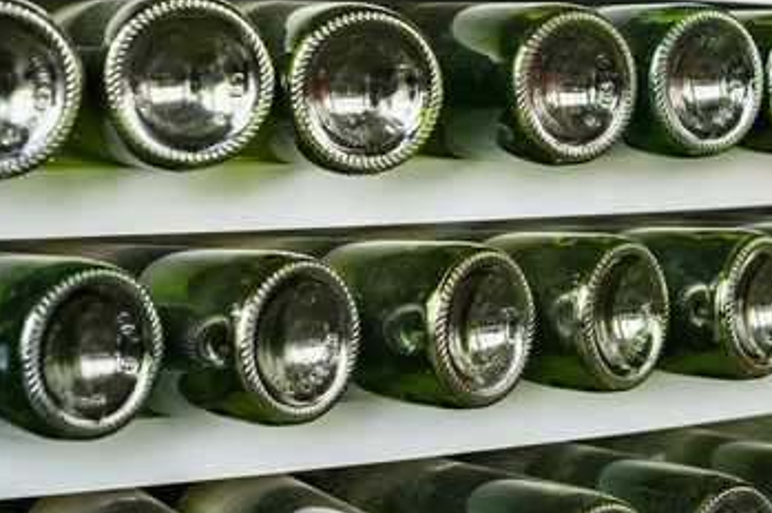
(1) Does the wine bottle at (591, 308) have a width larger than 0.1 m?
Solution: No
